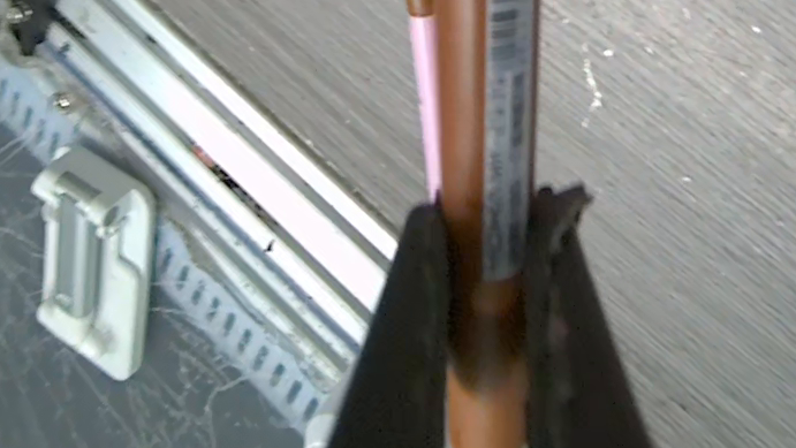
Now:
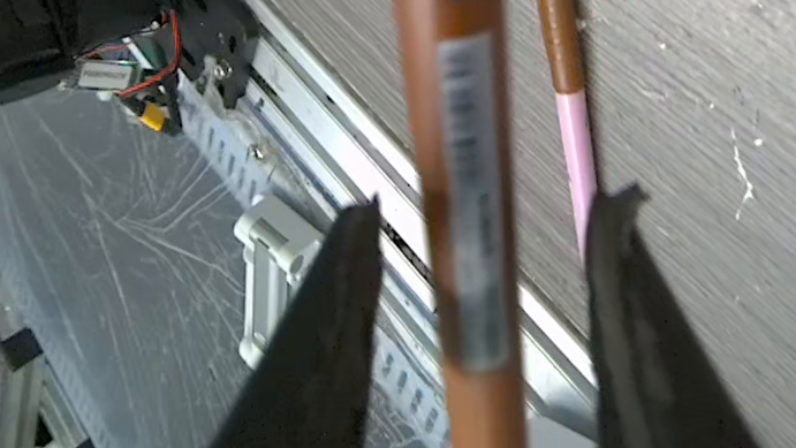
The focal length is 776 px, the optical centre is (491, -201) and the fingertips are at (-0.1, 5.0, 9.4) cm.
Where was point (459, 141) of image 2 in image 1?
[501, 13]
